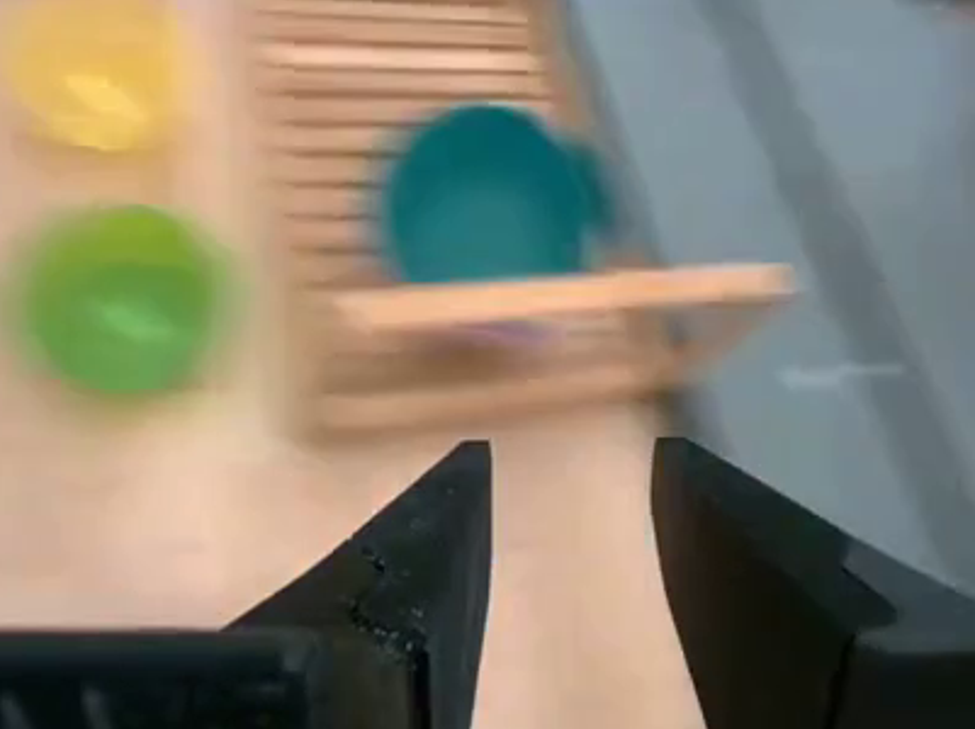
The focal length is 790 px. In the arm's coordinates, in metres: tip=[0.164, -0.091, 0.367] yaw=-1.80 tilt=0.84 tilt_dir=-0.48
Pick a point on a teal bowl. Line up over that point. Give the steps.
Teal bowl: at (492, 212)
Spot straight below the gripper: (327, 655)
Offset right in the picture ≈ 0.077 m
Offset up in the picture ≈ 0.270 m
Picture right, in the arm's axes = (cos(yaw), sin(yaw)) = (cos(-1.80), sin(-1.80)) = (-0.227, -0.974)
Picture up, in the arm's axes = (-sin(yaw), cos(yaw)) = (0.974, -0.227)
Move = offset right * picture right + offset up * picture up = 0.077 * (-0.227, -0.974) + 0.270 * (0.974, -0.227) = (0.246, -0.136) m
New position = tip + move = (0.164, -0.091) + (0.246, -0.136) = (0.410, -0.227) m
Length of the move = sqrt(0.246^2 + (-0.136)^2) = 0.281 m
Lined up already (within 0.02 m)? 0.281 >= 0.02, so no
